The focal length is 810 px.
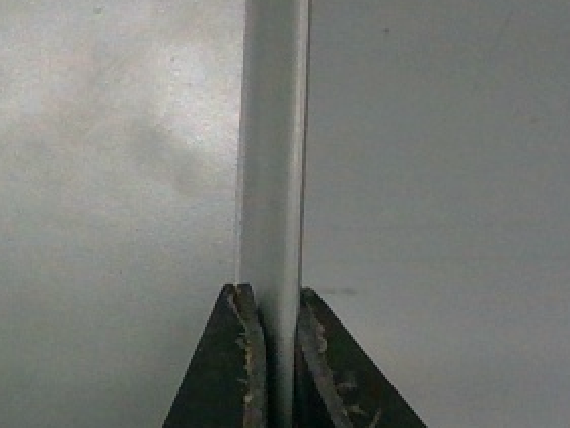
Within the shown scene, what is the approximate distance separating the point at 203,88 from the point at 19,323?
1.64 inches

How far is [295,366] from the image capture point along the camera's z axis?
0.285 feet

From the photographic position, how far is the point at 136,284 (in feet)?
0.363

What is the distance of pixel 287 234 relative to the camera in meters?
0.094

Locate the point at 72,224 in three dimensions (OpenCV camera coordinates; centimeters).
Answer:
(-3.0, 0.1, 11.3)

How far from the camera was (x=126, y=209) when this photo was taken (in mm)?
112

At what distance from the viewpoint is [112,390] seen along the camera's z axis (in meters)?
0.109

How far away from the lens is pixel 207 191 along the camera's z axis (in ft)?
0.366

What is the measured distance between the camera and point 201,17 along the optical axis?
4.55 inches

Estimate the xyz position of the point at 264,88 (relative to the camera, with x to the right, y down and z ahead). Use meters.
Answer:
(-0.003, -0.017, 0.112)

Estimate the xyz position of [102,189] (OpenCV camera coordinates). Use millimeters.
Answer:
(-26, -3, 113)

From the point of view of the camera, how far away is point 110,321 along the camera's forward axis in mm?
110

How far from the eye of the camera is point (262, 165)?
10.6cm

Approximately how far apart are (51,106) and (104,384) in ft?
0.131

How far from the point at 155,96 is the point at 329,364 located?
4.9cm
